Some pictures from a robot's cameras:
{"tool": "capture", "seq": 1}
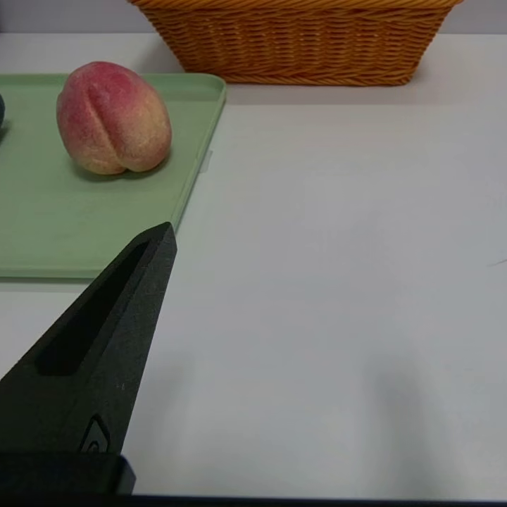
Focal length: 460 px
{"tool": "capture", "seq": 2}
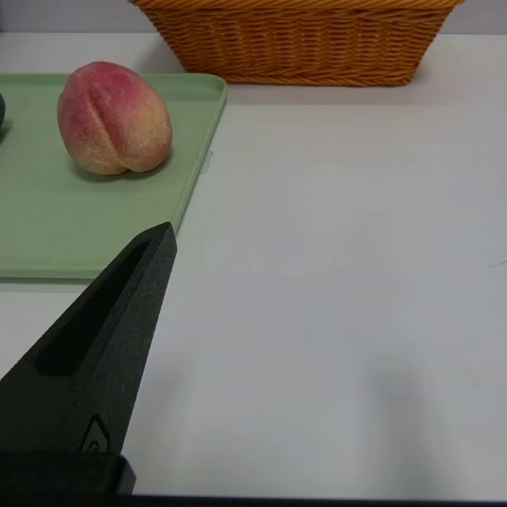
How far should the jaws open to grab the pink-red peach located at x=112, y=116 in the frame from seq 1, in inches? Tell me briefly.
My estimate is 2.7in.
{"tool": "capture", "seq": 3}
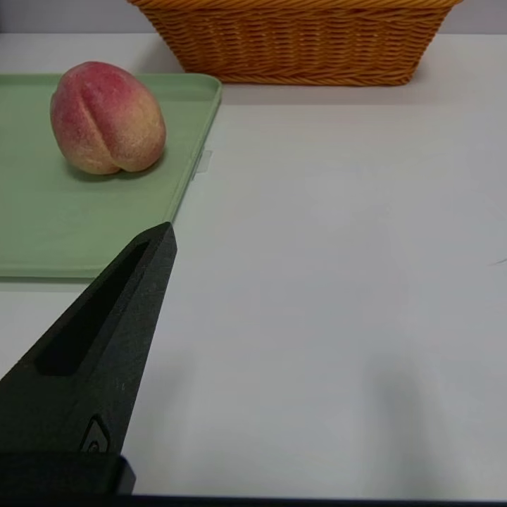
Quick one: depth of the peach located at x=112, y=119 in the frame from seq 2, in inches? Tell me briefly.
About 11.3in from the camera.
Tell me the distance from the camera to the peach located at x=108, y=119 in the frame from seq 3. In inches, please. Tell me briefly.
Around 11.3in.
